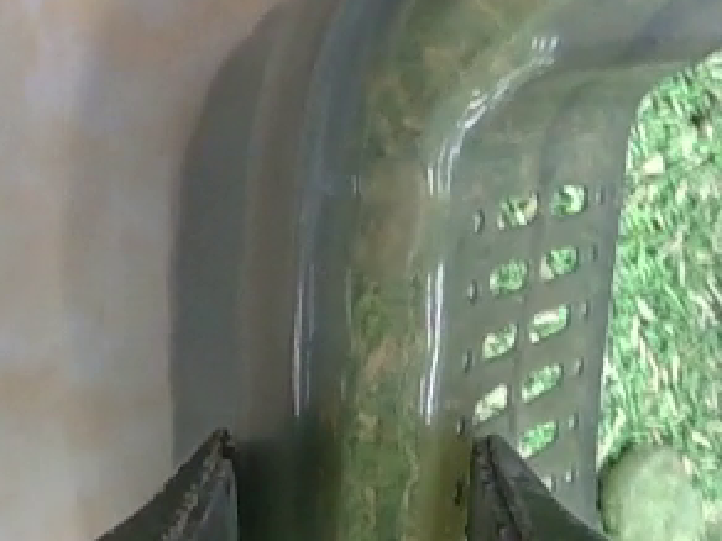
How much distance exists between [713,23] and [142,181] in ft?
0.347

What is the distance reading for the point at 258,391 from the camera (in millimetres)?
144

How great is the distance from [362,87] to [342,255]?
0.082ft

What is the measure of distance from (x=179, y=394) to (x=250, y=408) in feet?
0.174

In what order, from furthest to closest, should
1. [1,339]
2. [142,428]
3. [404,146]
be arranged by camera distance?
[142,428], [1,339], [404,146]

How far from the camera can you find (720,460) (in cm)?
27.5

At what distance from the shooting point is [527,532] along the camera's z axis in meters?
0.102

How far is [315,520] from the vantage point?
13.9cm

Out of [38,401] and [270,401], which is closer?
[270,401]

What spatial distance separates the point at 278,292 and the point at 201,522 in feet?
0.143

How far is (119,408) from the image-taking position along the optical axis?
0.186m

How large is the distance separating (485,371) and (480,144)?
0.120 feet

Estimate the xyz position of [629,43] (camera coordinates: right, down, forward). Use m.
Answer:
(0.043, -0.036, 0.157)

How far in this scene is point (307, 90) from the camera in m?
0.143

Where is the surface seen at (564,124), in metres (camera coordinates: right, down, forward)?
(0.034, -0.024, 0.163)

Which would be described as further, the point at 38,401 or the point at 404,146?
the point at 38,401

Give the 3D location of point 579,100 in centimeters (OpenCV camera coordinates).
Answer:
(3.6, -2.8, 16.2)

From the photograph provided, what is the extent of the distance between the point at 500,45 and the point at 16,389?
103 millimetres

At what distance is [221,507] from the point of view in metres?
0.117

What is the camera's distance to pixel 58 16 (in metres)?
0.171

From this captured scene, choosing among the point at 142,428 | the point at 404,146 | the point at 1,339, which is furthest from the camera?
the point at 142,428

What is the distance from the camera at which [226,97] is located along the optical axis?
0.195m

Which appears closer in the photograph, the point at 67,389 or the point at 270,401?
the point at 270,401
